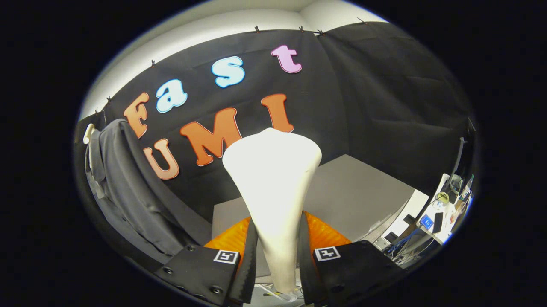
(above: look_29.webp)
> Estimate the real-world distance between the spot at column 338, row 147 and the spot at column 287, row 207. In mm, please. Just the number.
1162
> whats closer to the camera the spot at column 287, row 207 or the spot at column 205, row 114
spot at column 287, row 207
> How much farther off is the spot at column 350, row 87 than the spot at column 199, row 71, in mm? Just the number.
210
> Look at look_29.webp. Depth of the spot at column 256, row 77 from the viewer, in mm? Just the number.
761
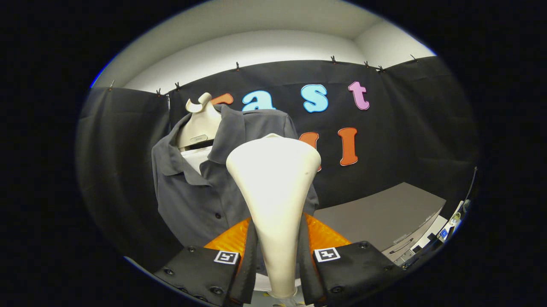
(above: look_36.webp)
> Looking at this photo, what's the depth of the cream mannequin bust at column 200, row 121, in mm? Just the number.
254
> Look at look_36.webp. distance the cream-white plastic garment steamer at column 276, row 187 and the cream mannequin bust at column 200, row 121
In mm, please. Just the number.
243
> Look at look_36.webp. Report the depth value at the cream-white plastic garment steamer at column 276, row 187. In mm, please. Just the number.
118
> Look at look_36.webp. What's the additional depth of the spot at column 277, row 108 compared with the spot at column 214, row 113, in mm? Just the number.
638
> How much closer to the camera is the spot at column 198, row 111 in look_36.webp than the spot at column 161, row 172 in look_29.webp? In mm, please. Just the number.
481
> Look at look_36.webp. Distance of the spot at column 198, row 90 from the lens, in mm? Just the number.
829
